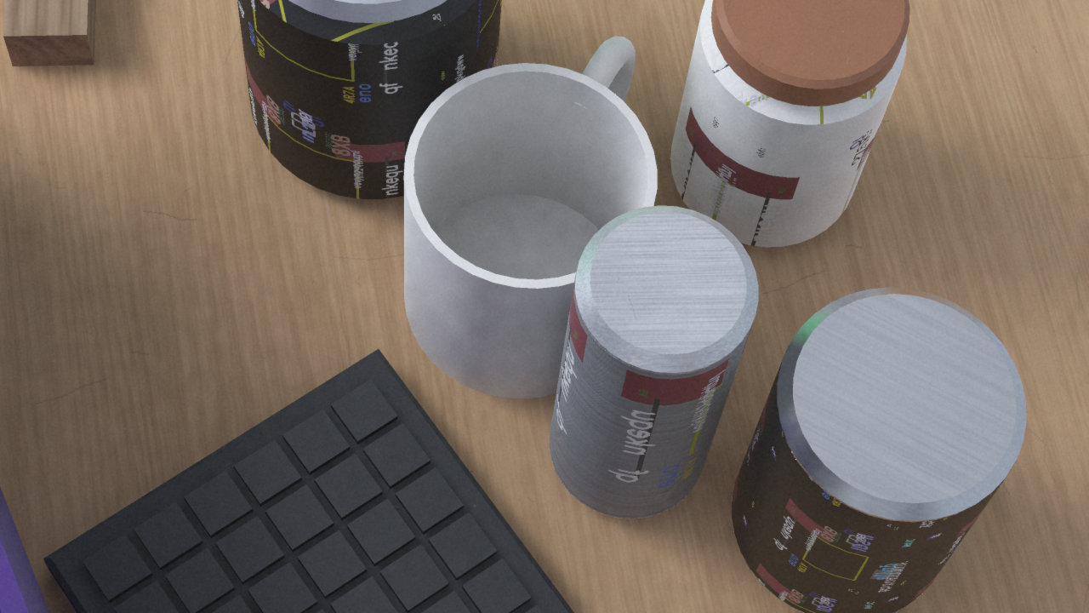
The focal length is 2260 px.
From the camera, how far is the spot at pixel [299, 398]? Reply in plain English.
The depth at the spot at pixel [299, 398] is 769 mm.
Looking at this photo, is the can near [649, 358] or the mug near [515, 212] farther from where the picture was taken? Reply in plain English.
Of the two, the can near [649, 358] and the mug near [515, 212], the farther is the mug.
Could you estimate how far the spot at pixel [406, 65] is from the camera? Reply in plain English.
The spot at pixel [406, 65] appears at a camera distance of 716 mm.
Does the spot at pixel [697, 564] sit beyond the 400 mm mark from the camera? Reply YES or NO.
YES.
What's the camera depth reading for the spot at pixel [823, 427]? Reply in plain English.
From where the picture was taken, the spot at pixel [823, 427] is about 657 mm away.
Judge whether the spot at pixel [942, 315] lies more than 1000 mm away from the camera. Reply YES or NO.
NO.
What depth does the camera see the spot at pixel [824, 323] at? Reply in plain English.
The distance from the camera to the spot at pixel [824, 323] is 670 mm.
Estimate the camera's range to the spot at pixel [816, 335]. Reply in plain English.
The distance between the lens and the spot at pixel [816, 335] is 669 mm.
